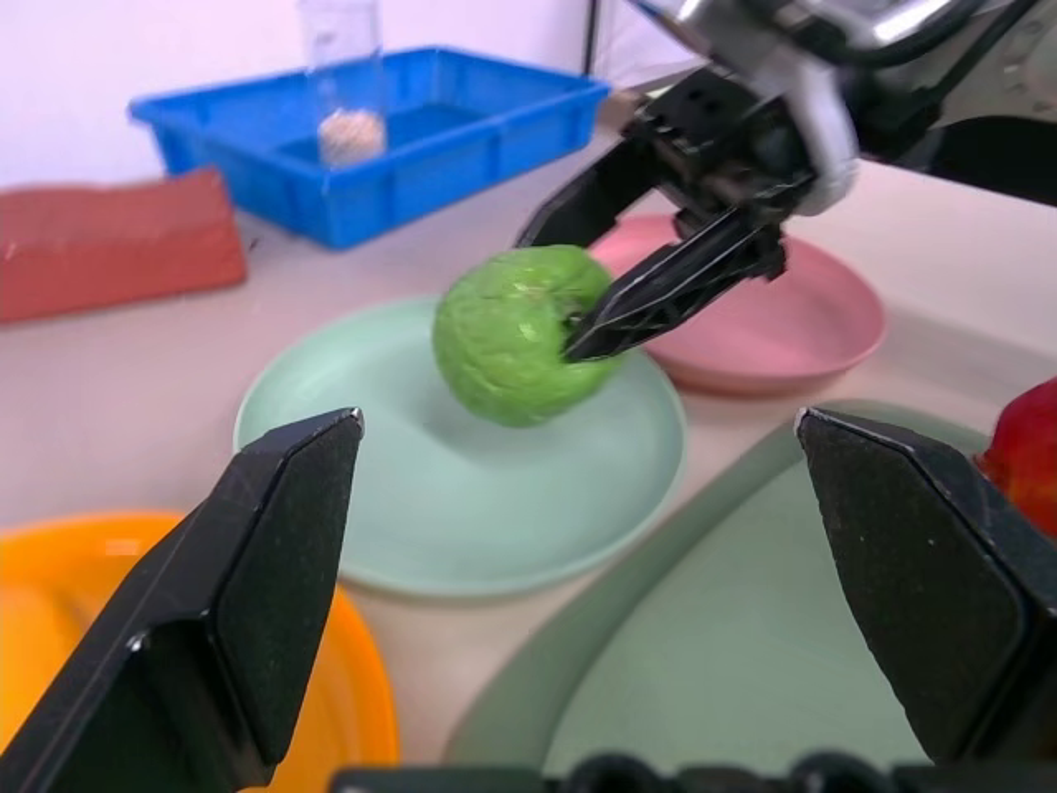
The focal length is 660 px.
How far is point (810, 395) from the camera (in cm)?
33.7
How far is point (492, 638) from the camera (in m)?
0.218
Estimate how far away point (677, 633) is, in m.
0.220
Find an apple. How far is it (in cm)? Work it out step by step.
Pixel: (501, 326)
Endpoints: (515, 249), (533, 425)
Size in pixels = √((533 - 515)² + (425 - 249)²) = 177 px
Physical size ≈ 6.4 cm
Depth = focal length × physical size / size in pixels = 660 × 6.4 / 177 = 23.9 cm
